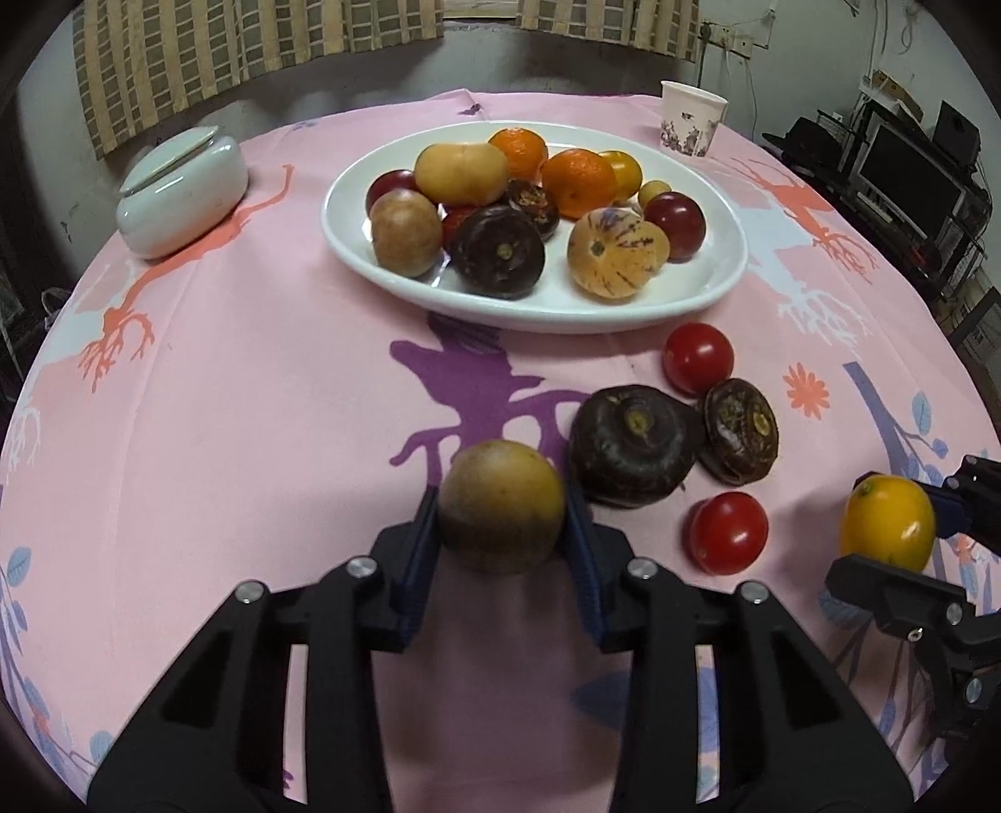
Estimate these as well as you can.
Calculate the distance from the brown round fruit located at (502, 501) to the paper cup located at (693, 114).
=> 39.9 centimeters
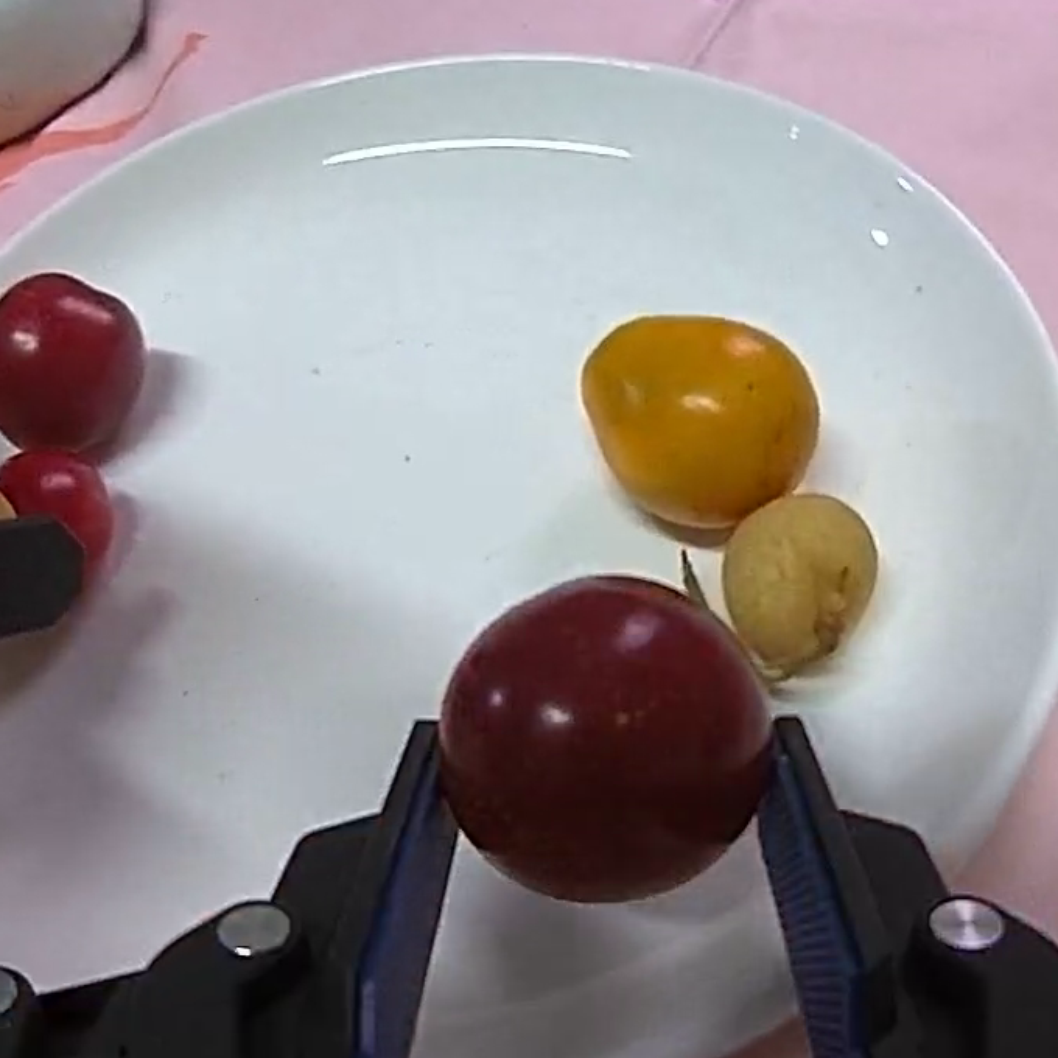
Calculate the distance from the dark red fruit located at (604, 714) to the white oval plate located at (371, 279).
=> 16.5 centimeters
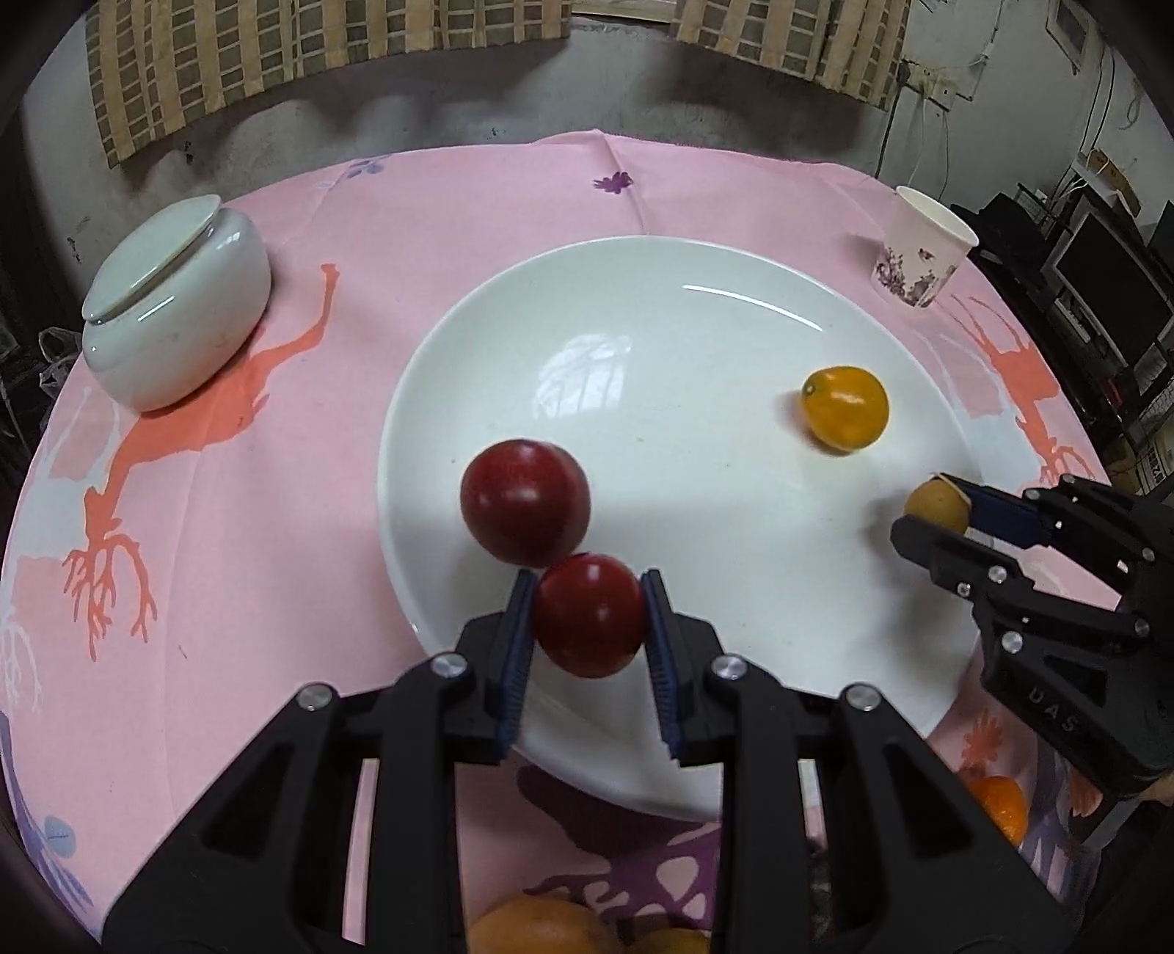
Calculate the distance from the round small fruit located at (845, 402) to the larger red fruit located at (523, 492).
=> 13.5 centimeters
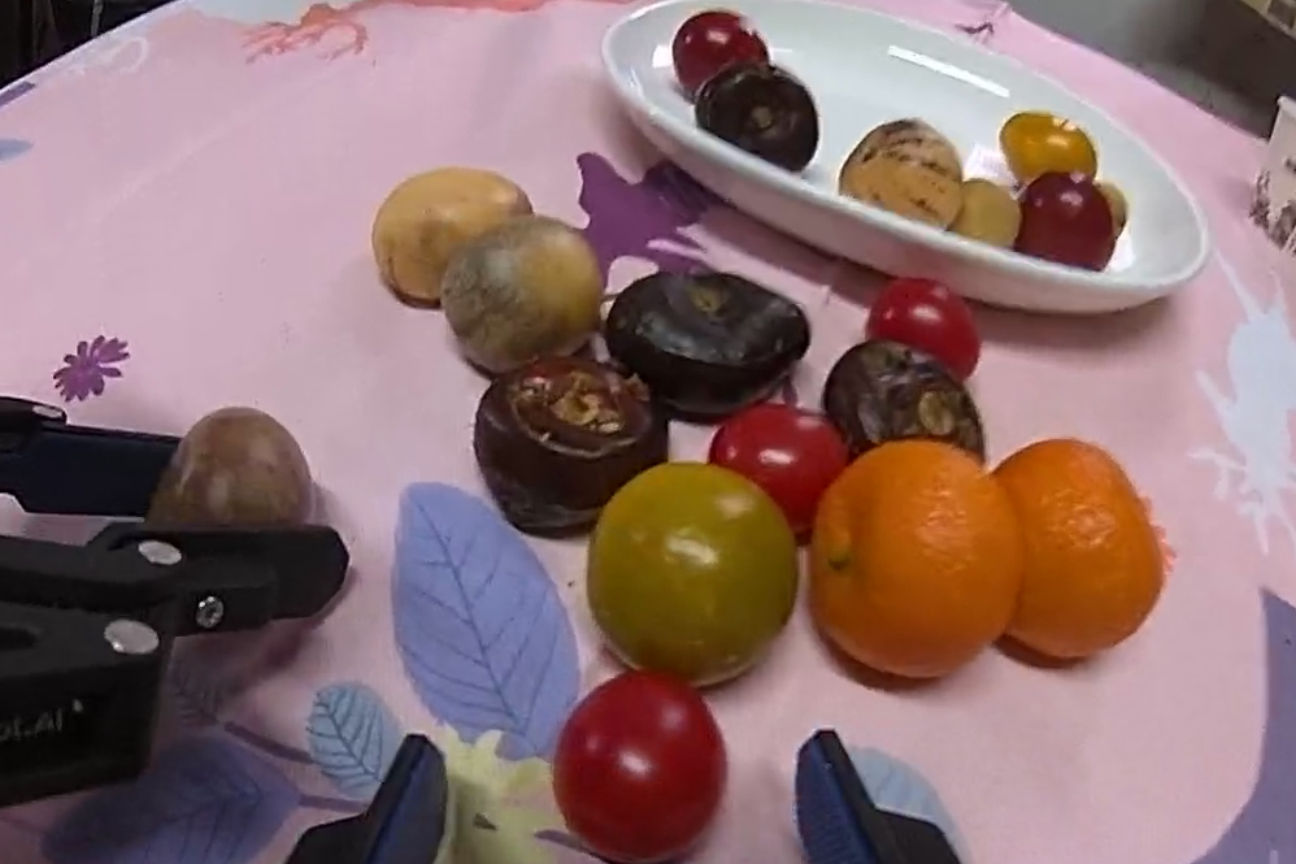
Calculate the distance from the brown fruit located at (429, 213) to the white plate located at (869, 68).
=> 26.8 centimeters
